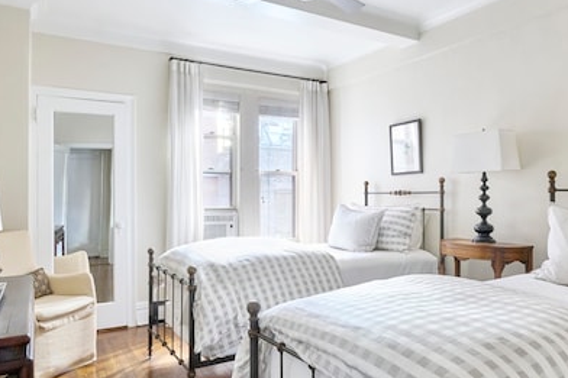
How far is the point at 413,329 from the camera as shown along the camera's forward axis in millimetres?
1379

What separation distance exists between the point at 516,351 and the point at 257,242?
2615 millimetres

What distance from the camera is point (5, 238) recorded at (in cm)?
346

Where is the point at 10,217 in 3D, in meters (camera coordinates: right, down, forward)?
(-2.06, 0.23, 3.63)

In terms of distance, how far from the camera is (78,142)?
4335mm

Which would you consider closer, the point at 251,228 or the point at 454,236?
the point at 454,236

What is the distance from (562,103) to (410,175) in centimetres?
155

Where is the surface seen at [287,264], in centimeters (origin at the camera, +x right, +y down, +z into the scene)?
(3, 52, 310)

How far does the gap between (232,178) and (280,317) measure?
335cm

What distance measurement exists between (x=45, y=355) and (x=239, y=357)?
1770mm

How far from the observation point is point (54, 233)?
13.7 ft

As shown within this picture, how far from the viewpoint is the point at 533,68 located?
3.19m

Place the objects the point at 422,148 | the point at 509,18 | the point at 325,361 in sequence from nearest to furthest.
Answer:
the point at 325,361
the point at 509,18
the point at 422,148

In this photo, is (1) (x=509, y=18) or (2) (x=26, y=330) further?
(1) (x=509, y=18)

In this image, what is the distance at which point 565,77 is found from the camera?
299cm

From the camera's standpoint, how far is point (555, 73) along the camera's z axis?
120 inches

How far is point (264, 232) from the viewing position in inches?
205

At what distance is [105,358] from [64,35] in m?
2.79

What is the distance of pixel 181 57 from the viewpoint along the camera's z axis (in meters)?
4.71

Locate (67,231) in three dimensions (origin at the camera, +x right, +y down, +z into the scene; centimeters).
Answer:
(-194, 38, 426)

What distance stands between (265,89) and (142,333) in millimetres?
2829

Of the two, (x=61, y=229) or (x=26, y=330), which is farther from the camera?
(x=61, y=229)

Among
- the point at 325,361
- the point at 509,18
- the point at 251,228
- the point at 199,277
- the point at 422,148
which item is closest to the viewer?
the point at 325,361
